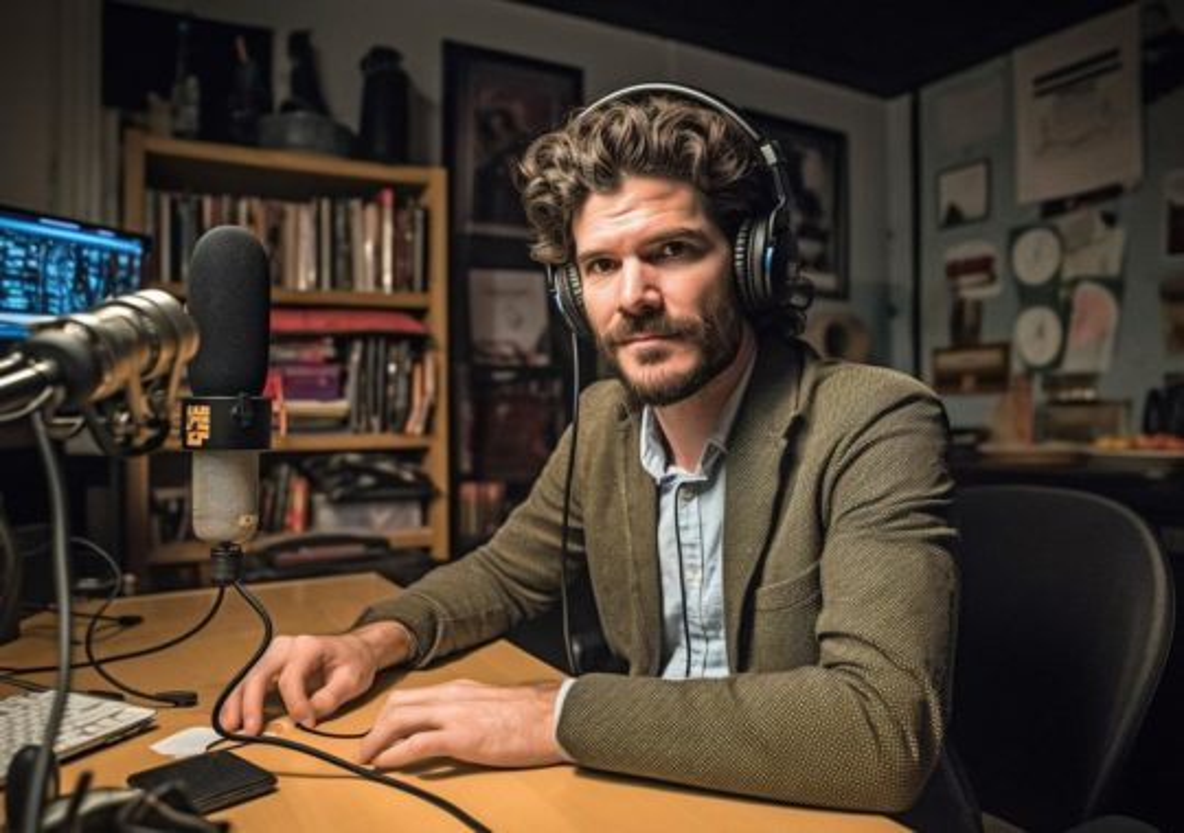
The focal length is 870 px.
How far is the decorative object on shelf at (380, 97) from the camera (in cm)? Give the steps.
Edges: (384, 45), (383, 161)
Physical size across the line of sight ≈ 32.0 cm
Apparent size = √((384 - 383)² + (161 - 45)²) = 116 px
Depth = focal length · physical size / apparent size = 870 · 32.0 / 116 = 240.0 cm
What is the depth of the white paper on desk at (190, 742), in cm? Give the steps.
Edges: (152, 751), (218, 734)
Physical size across the line of sight ≈ 5.9 cm
Apparent size = √((218 - 152)² + (751 - 734)²) = 68 px
Depth = focal length · physical size / apparent size = 870 · 5.9 / 68 = 75.5 cm
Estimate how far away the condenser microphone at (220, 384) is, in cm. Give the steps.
Edges: (226, 225), (226, 545)
Physical size across the line of sight ≈ 25.3 cm
Apparent size = 545 - 225 = 320 px
Depth = focal length · physical size / apparent size = 870 · 25.3 / 320 = 68.8 cm
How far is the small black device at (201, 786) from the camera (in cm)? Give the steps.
Edges: (128, 779), (276, 788)
Physical size across the line of sight ≈ 11.2 cm
Apparent size = √((276 - 128)² + (788 - 779)²) = 148 px
Depth = focal length · physical size / apparent size = 870 · 11.2 / 148 = 65.8 cm
